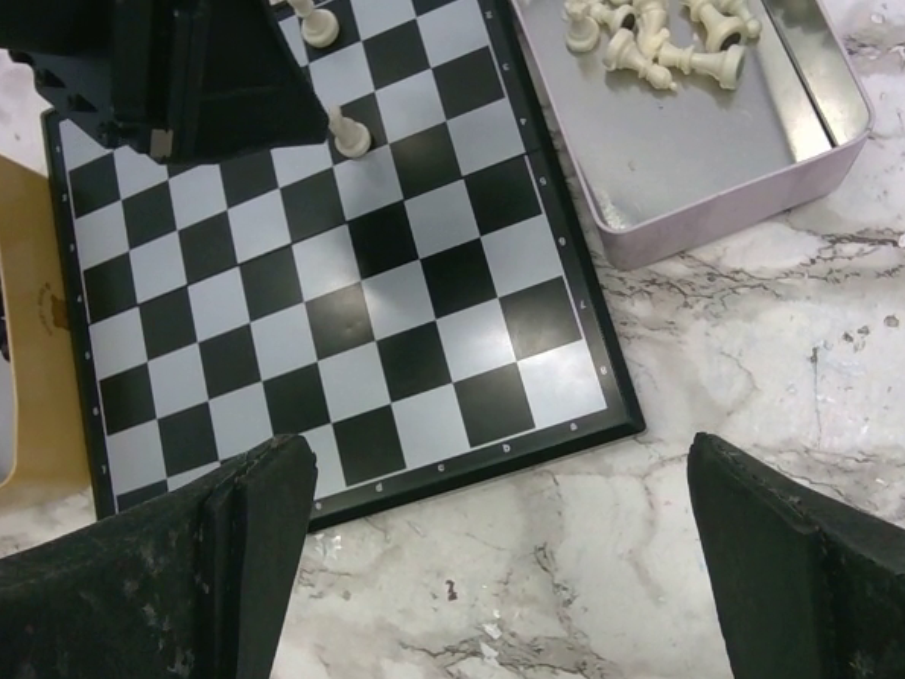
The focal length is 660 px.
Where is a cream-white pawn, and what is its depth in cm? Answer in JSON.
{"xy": [622, 58], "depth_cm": 31.6}
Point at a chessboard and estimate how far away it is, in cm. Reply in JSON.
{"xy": [339, 300], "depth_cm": 32.6}
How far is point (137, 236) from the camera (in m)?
0.36
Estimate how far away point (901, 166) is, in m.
0.29
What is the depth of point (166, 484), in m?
0.33
